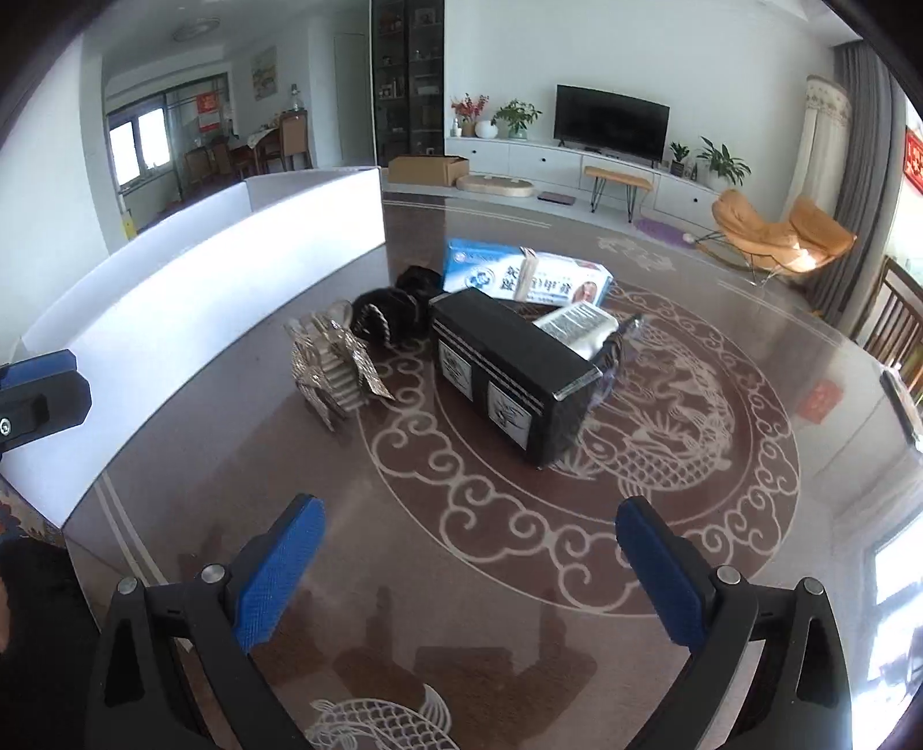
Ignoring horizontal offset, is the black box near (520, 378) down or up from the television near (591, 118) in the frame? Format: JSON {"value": "down"}
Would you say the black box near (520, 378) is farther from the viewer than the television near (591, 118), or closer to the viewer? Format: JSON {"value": "closer"}
